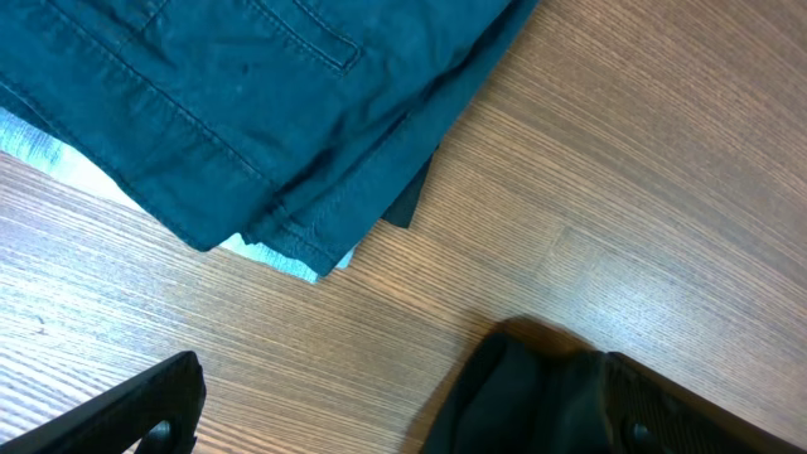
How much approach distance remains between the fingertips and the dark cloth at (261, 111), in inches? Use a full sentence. The remaining forward travel before the fingers are even with the dark cloth at (261, 111) is 3.7 inches.
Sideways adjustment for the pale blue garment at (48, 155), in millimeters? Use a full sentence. The lateral move that lines the hand up with the pale blue garment at (48, 155) is 179 millimeters to the left.
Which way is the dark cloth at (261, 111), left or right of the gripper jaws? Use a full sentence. Aligning the TCP with the dark cloth at (261, 111) requires a shift to the left.
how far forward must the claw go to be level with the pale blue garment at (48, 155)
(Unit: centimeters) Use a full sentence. The fingertips would come level with the pale blue garment at (48, 155) after a forward move of 12.8 centimeters.
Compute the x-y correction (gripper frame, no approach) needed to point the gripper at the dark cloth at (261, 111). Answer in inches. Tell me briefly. You'd move 2.2 inches to the left and 1.7 inches up.
